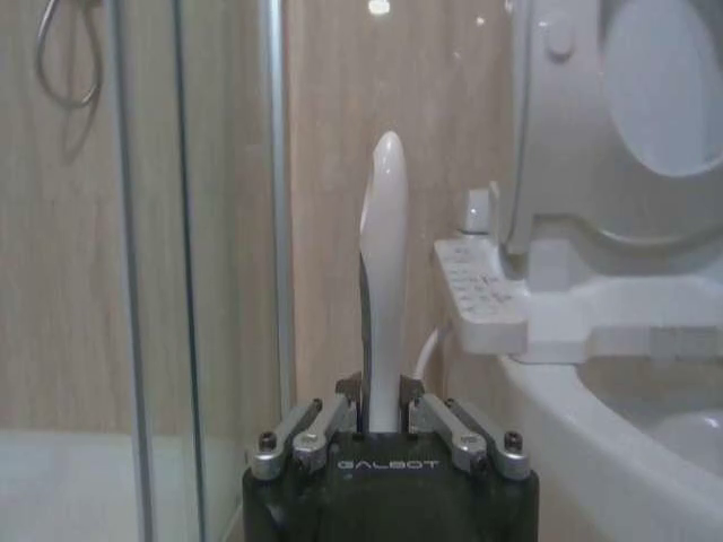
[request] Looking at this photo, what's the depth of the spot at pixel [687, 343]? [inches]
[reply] Its depth is about 18.6 inches.
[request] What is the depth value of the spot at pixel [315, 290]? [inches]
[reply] Its depth is about 36.6 inches.
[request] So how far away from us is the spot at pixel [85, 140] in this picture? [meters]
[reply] About 0.887 meters.
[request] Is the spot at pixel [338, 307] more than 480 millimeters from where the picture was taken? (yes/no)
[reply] yes
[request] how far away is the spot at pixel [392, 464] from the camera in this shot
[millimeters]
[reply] Roughly 123 millimeters.
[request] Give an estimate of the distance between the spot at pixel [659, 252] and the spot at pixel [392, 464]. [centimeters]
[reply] Roughly 56.4 centimeters.
